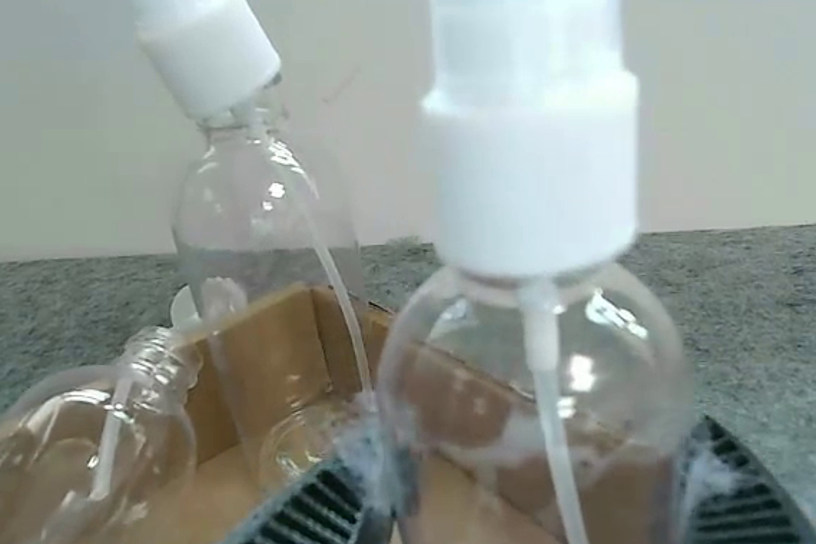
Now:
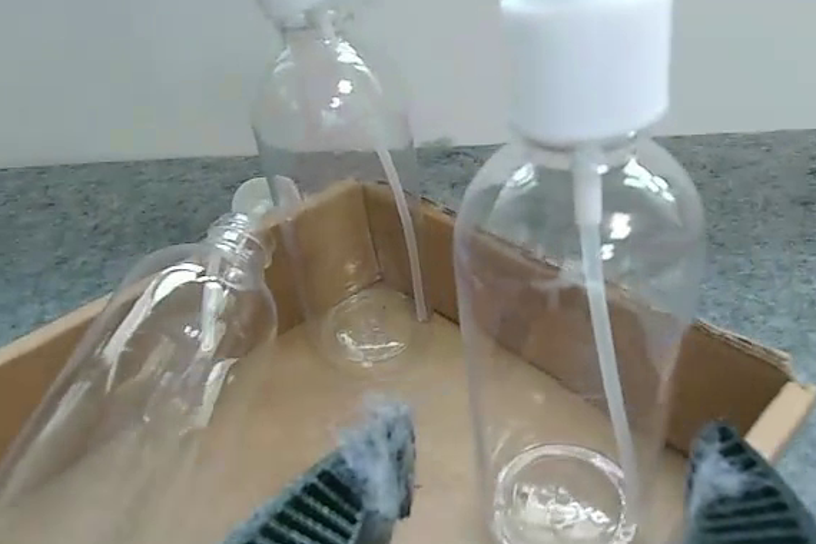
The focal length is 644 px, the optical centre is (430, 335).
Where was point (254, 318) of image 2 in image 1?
[168, 447]
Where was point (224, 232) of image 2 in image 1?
[141, 350]
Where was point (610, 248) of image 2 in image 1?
[570, 402]
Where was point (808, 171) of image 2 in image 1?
[791, 270]
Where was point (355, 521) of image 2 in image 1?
on the gripper
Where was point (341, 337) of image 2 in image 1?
[280, 462]
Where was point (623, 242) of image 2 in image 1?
[586, 394]
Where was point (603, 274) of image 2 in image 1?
[565, 431]
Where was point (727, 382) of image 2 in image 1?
hidden
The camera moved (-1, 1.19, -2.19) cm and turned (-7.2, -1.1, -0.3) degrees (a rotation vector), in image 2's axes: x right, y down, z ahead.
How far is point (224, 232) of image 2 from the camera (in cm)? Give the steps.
Match in image 1: (141, 350)
Lens distortion: small
With the camera's turn undone = (141, 350) rotated by (7.2, 1.1, 0.3) degrees = (154, 268)
Shift in x = 154 - 224 = -70 px
Pixels from centre = 154 - 430 = -276 px
Depth = (focal length * move right - pixels from centre * move ahead) / shift = (644 * (-1) - (-276) * (-2.19)) / (-70) = (-644 - 604.44) / (-70) = -1248.44 / (-70) = 17.8 cm
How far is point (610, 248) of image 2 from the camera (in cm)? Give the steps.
Match in image 1: (570, 402)
Lens distortion: small
With the camera's turn undone = (570, 402) rotated by (7.2, 1.1, 0.3) degrees = (582, 322)
Shift in y = 322 - 248 = 74 px
Pixels from centre = 322 - 335 = -13 px
Depth = (focal length * move down - pixels from centre * move ahead) / shift = (644 * 1.19 - (-13) * (-2.19)) / 74 = (766.36 - 28.47) / 74 = 737.89 / 74 = 10.0 cm
